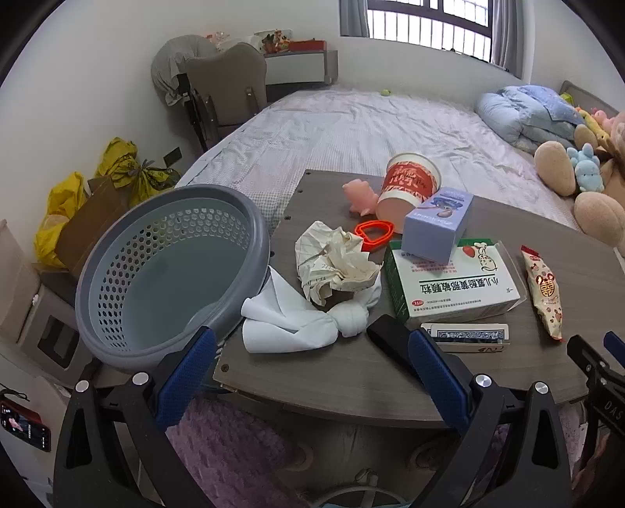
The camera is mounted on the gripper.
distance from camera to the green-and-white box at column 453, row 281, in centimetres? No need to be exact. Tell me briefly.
Around 18 cm.
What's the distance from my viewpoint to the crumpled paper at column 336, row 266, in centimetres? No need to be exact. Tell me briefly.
It's roughly 19 cm from the lens.
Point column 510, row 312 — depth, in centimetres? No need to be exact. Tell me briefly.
Roughly 18 cm from the viewpoint.
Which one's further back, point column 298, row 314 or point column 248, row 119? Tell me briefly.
Point column 248, row 119 is farther.
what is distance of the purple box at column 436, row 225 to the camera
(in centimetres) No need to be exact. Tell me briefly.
The depth is 16 cm.
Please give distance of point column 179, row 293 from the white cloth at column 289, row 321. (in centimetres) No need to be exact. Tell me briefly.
~33 cm
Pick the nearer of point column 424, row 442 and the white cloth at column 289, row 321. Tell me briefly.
I'd say the white cloth at column 289, row 321.
